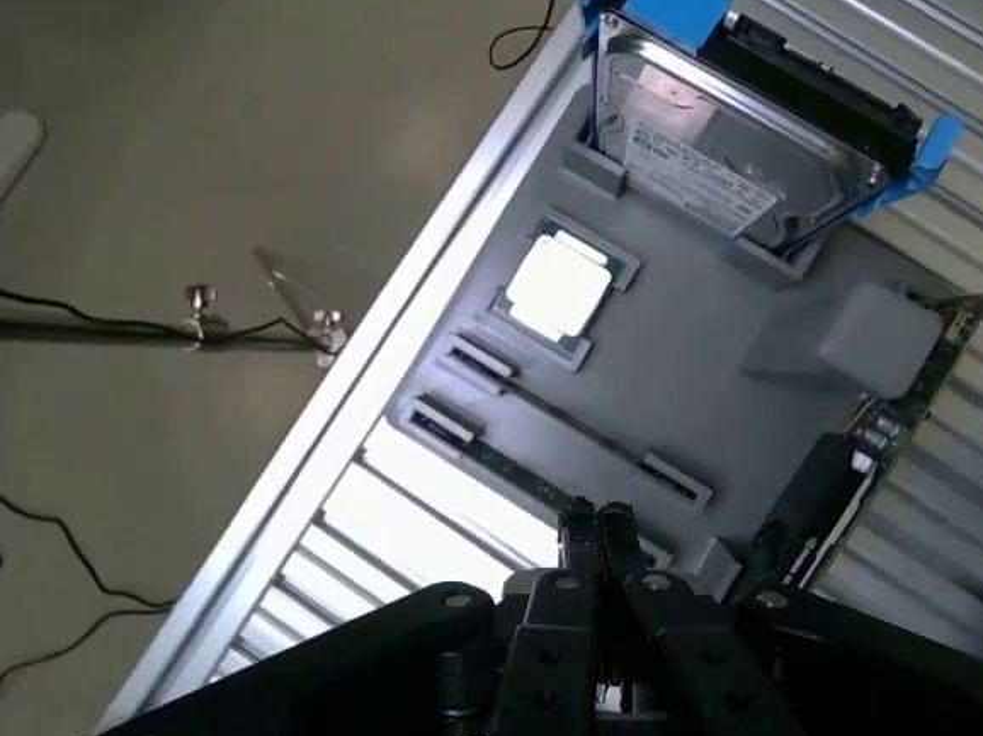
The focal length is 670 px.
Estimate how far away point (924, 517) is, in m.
0.333
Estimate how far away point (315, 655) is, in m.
0.087
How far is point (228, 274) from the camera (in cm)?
123.6
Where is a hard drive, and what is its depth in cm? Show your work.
Position in the image: (742, 133)
Opposite edges: (597, 49), (865, 201)
Apparent size = √((865 - 597)² + (201 - 49)²) = 308 px
Physical size ≈ 9.9 cm
Depth = focal length · physical size / apparent size = 670 · 9.9 / 308 = 21.5 cm
